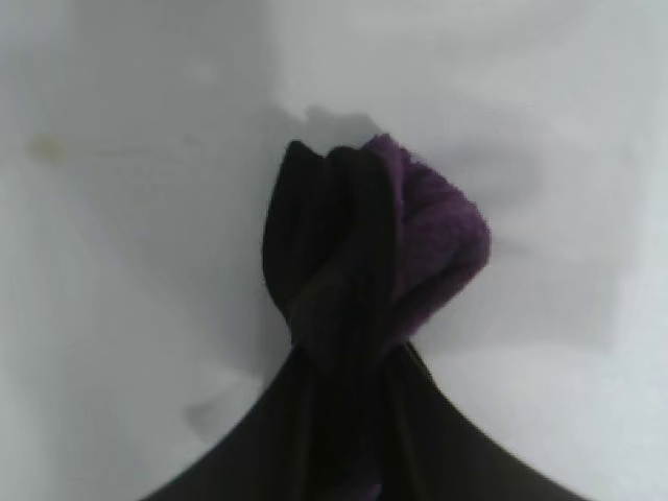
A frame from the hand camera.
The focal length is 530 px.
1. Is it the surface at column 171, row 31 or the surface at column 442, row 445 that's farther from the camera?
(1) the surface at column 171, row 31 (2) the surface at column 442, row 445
(1) the surface at column 171, row 31
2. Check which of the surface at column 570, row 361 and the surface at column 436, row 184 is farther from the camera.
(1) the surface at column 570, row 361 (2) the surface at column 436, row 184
(1) the surface at column 570, row 361
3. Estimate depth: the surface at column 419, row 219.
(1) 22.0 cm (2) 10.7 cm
(2) 10.7 cm
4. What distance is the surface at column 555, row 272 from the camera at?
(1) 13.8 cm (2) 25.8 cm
(1) 13.8 cm
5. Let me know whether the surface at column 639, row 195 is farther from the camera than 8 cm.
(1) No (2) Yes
(2) Yes
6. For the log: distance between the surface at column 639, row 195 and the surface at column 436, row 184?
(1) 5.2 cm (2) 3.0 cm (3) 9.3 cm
(1) 5.2 cm
